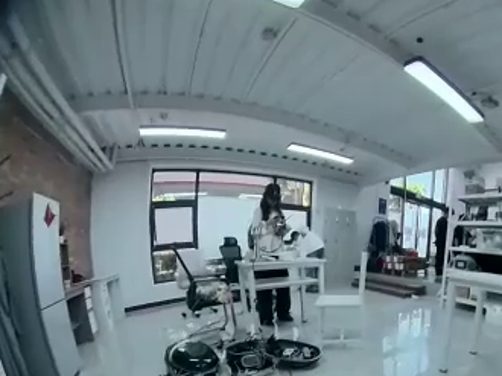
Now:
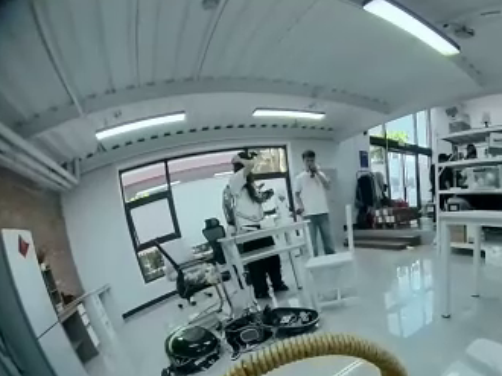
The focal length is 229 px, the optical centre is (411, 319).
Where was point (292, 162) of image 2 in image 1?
[316, 198]
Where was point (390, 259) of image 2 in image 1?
[394, 305]
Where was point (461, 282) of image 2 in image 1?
[461, 338]
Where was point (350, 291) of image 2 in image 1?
[354, 333]
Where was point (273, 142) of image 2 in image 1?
[300, 176]
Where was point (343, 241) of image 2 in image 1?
[352, 281]
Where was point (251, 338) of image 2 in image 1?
[252, 364]
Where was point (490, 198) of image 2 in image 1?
[496, 259]
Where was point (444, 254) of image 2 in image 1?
[448, 311]
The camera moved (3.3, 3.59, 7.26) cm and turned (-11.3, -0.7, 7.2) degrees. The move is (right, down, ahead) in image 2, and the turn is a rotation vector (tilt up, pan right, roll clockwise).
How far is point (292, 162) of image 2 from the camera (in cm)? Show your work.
Match in image 1: (316, 198)
Lens distortion: too large to triangulate
Depth by eye ≈ 391.8 cm
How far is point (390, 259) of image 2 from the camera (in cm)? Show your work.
Match in image 1: (394, 305)
Lens distortion: small
Without the rotation = (394, 305) rotated by (11.3, 0.7, -7.2) degrees = (392, 261)
Shift in x = 392 − 390 = 2 px, too small to triangulate
Depth by eye ≈ 348.9 cm
